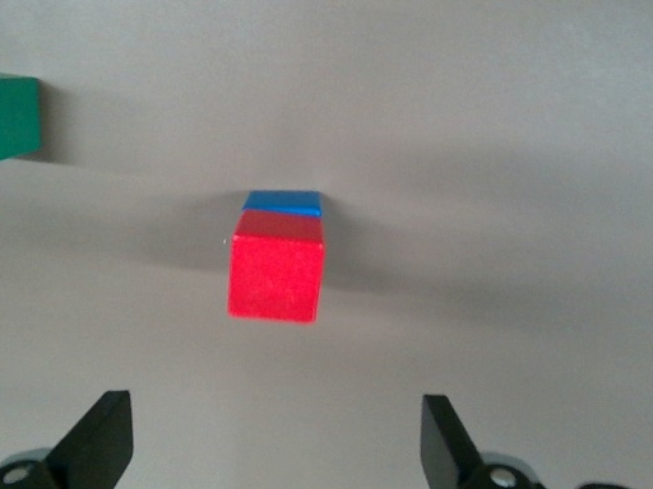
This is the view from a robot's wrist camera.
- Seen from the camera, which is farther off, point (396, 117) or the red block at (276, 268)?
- point (396, 117)
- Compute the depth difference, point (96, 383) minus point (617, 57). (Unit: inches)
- approximately 3.2 in
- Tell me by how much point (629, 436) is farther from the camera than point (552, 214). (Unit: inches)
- approximately 2.6 in
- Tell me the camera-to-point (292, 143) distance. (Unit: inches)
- approximately 13.3 in
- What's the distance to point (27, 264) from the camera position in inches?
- approximately 14.4 in
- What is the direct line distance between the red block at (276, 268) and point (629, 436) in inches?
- approximately 14.0 in
